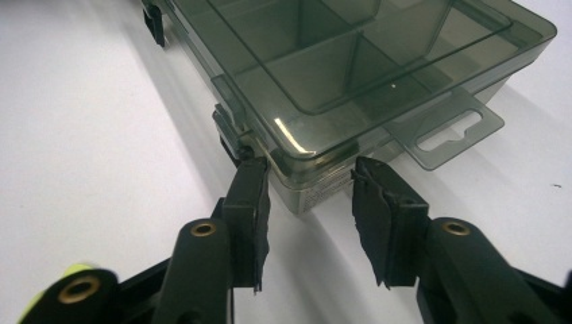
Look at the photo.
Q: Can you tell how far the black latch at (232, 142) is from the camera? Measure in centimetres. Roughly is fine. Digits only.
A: 11
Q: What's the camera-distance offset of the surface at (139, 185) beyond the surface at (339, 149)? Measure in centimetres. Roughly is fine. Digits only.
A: 5
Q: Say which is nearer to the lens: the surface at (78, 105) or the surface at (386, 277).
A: surface at (386, 277)
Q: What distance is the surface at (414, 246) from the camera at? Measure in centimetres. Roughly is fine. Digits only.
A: 7
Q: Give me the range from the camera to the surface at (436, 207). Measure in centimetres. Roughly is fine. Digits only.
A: 13
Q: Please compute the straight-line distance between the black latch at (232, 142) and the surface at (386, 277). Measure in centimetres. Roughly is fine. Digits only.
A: 7
